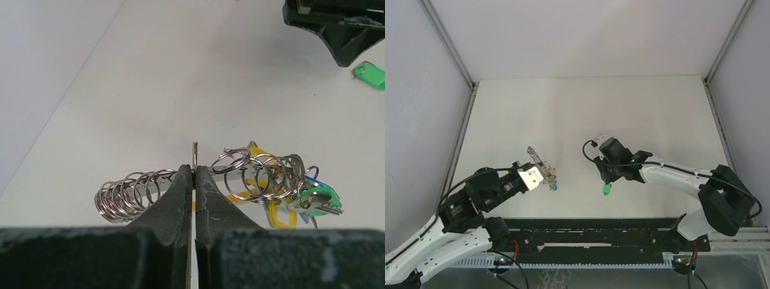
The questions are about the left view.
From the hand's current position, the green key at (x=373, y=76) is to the right.
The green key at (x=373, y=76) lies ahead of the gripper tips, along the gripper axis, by 0.204m.
